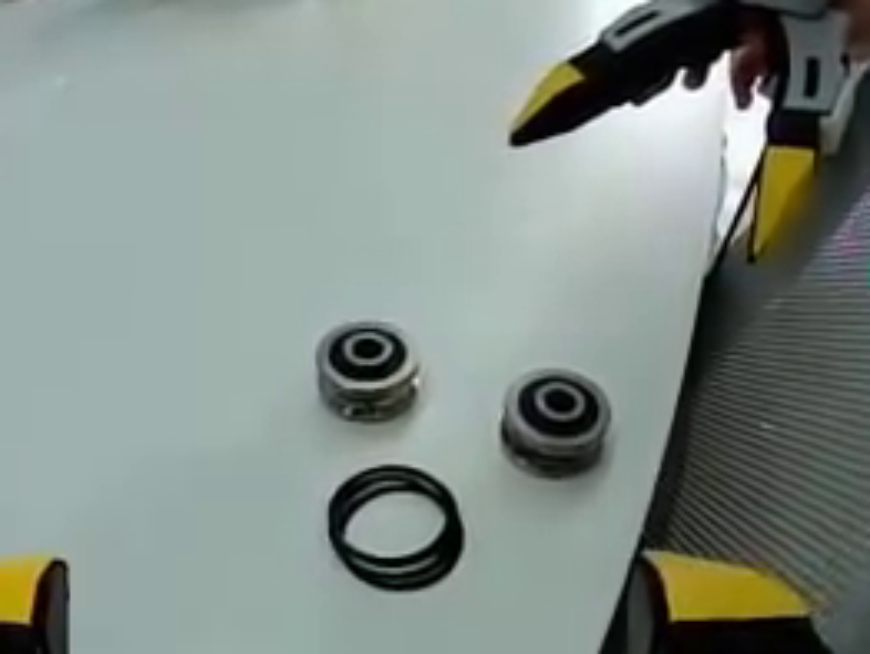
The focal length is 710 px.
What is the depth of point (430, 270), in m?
0.36
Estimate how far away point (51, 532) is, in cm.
22.9
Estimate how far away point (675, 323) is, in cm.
31.9
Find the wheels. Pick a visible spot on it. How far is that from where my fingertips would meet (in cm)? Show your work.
Where the fingertips would meet: pixel (398, 576), depth ≈ 11.6 cm
Wheels: pixel (373, 373), depth ≈ 27.5 cm
Forward = object depth - fingertip depth = 27.5 - 11.6 = 15.9 cm
Right of the fingertips ≈ -0.5 cm
Down from the fingertips ≈ -0.9 cm
Straight-line distance = √(forward² + right² + down²) = √(15.9² + (-0.5)² + (-0.9)²) = 15.9 cm
